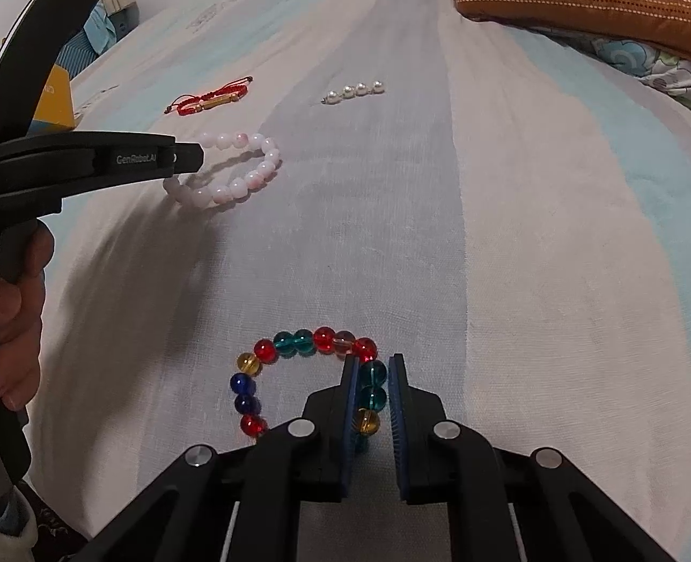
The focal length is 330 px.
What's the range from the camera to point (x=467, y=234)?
164mm
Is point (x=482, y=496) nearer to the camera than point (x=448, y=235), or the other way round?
Point (x=482, y=496)
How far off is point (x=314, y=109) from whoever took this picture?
247mm
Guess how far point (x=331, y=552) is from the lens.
94mm
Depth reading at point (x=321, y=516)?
103mm
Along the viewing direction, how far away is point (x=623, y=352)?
117mm
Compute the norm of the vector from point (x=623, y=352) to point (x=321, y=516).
157mm
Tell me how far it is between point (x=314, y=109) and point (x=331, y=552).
289mm
